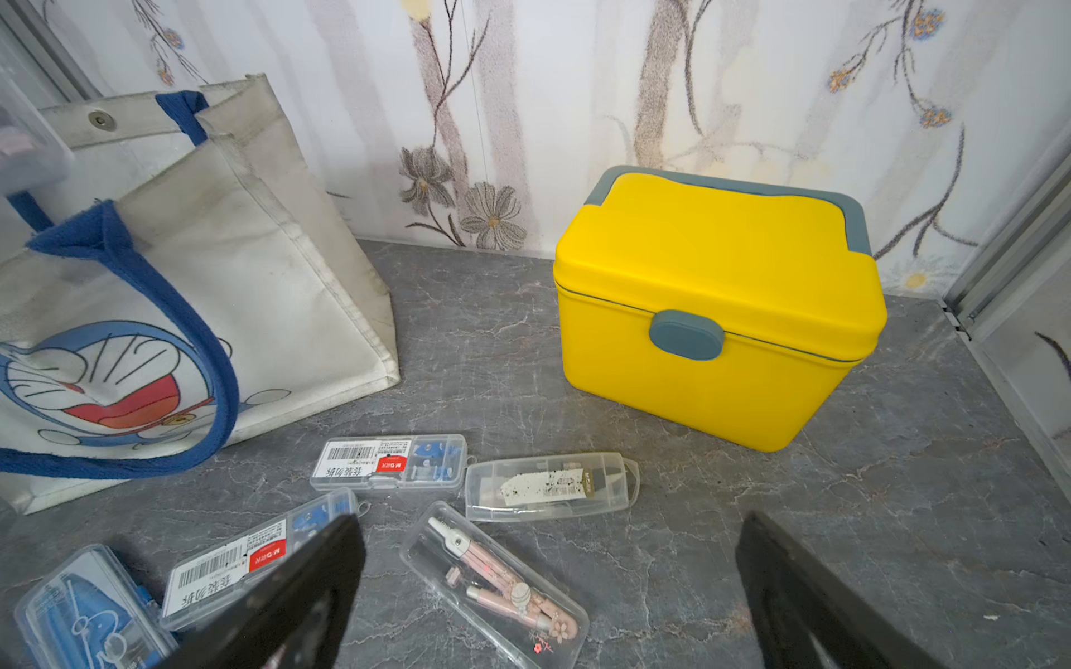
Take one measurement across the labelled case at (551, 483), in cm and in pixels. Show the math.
True size ≈ 5.1 cm
Endpoints: (549, 455), (554, 518)
Size in the image = √((554 - 549)² + (518 - 455)²) = 63 px
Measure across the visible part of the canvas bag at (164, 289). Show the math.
True size ≈ 29.6 cm
Endpoints: (112, 98), (210, 454)
Size in the image = √((210 - 112)² + (454 - 98)²) = 369 px
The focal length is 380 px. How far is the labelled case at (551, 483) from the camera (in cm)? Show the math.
Distance = focal length · true size / size in the image = 380 · 5.1 / 63 = 30.8 cm
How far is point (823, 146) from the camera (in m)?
0.383
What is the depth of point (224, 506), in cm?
32.2
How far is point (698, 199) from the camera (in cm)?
31.2
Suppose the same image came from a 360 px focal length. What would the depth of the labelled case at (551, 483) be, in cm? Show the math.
Distance = focal length · true size / size in the image = 360 · 5.1 / 63 = 29.1 cm
